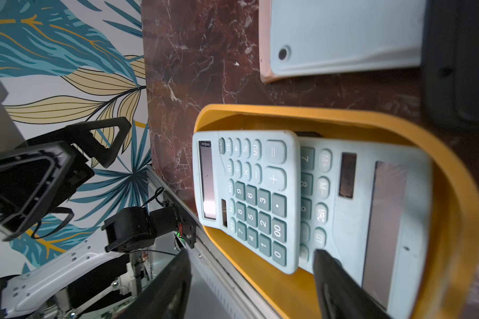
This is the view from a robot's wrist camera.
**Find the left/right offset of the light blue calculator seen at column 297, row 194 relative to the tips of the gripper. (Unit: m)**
Measured left/right from the fingertips, the light blue calculator seen at column 297, row 194 sits 0.036 meters to the right.

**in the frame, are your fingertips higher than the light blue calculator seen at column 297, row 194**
No.

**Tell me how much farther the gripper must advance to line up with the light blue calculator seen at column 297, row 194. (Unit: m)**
The axial distance from the jaws to the light blue calculator seen at column 297, row 194 is 0.053 meters.

